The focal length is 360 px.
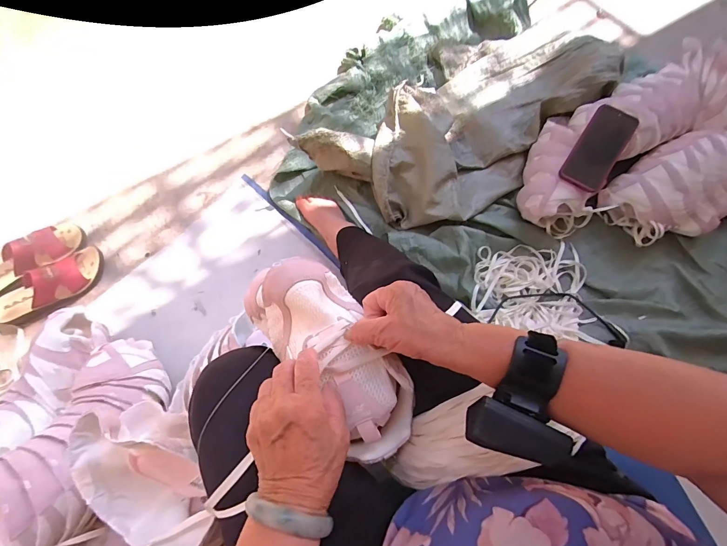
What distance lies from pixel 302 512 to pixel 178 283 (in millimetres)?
660

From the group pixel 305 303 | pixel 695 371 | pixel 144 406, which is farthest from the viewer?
pixel 144 406

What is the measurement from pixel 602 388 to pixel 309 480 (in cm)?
21.7

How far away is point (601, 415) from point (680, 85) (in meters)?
0.876

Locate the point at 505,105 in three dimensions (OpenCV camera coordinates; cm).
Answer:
(33.6, -39.4, 84.2)

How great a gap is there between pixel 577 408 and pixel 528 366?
0.152 ft

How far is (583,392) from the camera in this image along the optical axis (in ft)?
0.832

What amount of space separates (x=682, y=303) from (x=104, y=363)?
1.158 meters

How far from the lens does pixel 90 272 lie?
2.527 ft

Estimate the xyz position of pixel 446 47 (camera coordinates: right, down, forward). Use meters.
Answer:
(0.219, -0.595, 0.942)

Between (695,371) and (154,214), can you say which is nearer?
(695,371)

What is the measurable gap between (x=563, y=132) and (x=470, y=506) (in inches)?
30.05

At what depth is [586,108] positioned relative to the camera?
2.586 ft

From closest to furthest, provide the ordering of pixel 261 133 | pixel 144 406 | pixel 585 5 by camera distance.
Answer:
pixel 144 406, pixel 261 133, pixel 585 5

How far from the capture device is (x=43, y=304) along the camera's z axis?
734 mm

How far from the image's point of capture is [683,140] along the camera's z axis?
77.9cm

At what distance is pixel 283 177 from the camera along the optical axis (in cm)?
86.2

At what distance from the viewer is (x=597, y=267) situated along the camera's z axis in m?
0.802

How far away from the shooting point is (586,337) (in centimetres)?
73.3

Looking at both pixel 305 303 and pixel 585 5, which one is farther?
pixel 585 5

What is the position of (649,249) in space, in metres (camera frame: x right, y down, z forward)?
(0.635, -0.051, 0.791)

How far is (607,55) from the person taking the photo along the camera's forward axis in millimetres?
777

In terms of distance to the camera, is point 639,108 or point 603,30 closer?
point 639,108
